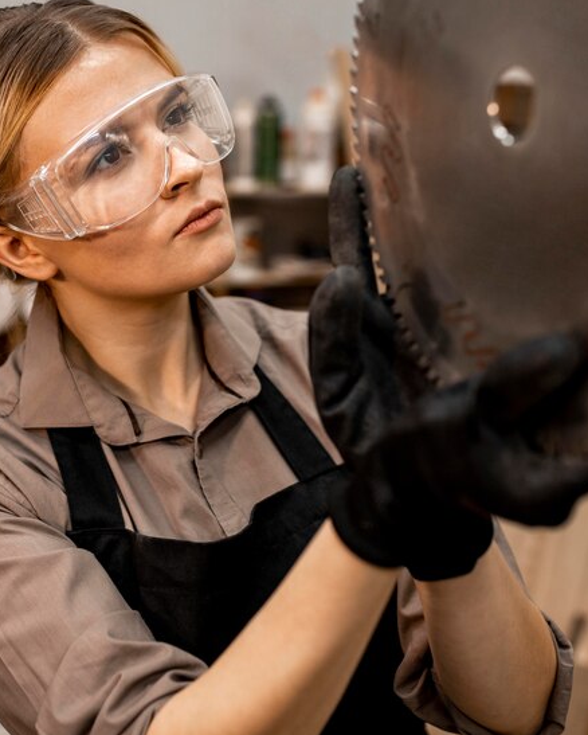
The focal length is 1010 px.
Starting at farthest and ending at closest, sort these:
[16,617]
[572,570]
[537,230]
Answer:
[572,570], [16,617], [537,230]

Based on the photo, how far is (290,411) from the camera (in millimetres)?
1404

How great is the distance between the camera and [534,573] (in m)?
2.54

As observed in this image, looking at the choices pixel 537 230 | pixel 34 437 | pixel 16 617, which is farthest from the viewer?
pixel 34 437

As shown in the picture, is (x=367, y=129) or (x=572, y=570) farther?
(x=572, y=570)

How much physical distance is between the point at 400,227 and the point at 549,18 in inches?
8.5

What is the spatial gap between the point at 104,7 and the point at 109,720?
2.89 ft

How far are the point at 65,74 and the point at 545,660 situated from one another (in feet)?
2.98

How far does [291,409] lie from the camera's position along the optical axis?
4.62 ft

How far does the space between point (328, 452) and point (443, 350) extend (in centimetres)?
54

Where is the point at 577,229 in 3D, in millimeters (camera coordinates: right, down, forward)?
(214, -104, 764)

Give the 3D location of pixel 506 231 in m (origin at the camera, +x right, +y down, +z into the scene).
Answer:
(0.17, -0.11, 0.82)

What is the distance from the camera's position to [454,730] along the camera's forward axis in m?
1.26

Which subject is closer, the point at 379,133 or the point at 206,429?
the point at 379,133

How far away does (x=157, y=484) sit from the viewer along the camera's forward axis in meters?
1.31

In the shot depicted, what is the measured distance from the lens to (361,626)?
92cm

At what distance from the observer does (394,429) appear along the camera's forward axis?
2.74 feet

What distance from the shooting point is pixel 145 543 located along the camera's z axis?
123cm

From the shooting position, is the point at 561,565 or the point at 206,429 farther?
the point at 561,565

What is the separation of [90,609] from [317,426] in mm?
432

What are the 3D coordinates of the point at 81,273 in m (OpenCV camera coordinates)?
(-0.28, -0.12, 1.31)

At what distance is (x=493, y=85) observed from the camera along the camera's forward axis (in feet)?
2.73

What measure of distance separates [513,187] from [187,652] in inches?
27.3
